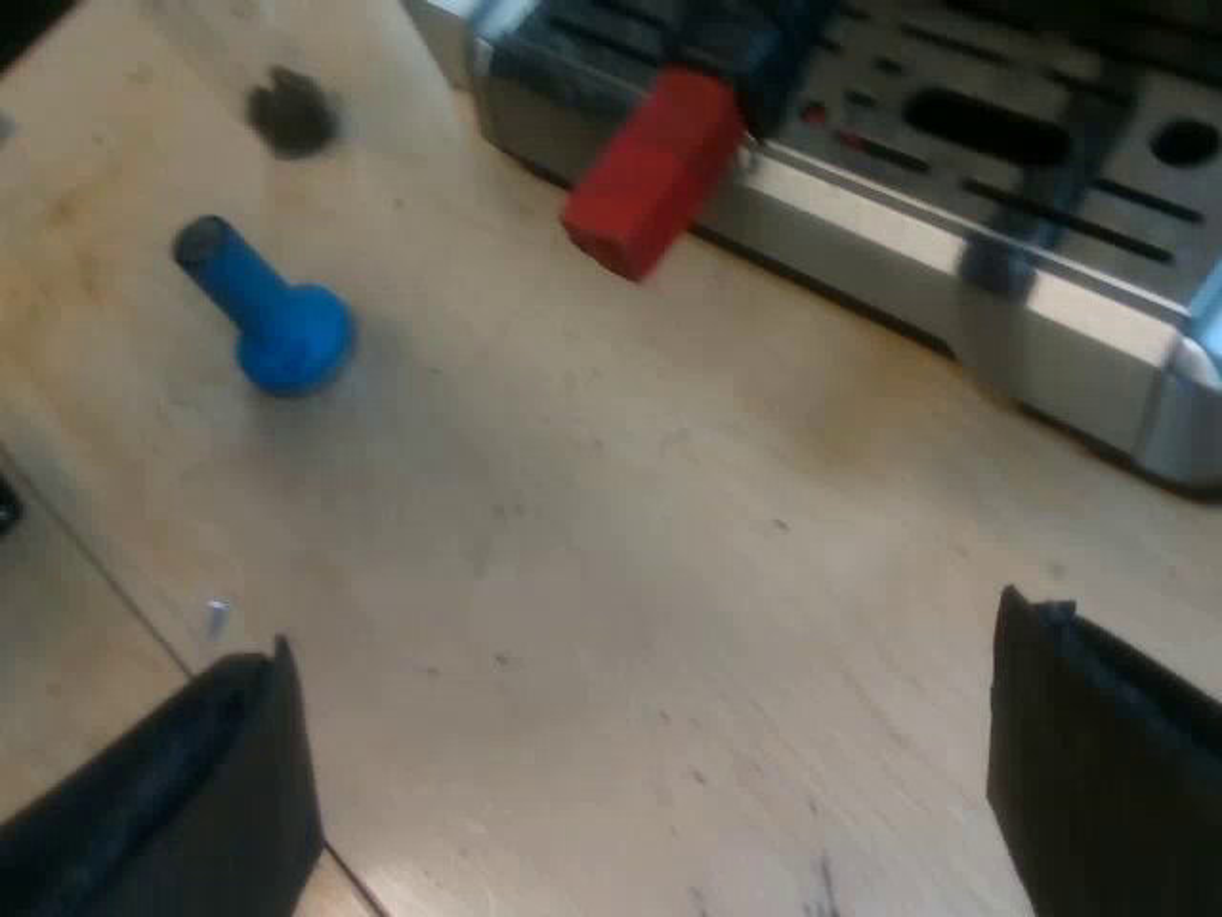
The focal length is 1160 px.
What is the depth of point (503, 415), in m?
0.444
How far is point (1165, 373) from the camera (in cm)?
31.9
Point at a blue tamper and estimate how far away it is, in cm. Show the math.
Position in the image: (270, 304)
Endpoints: (174, 259), (337, 368)
Apparent span = sqrt((337 - 174)^2 + (368 - 259)^2) = 196 px
Physical span ≈ 7.4 cm
Distance from the camera = focal length * physical span / apparent span = 1160 * 7.4 / 196 = 43.8 cm
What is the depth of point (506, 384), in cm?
45.1
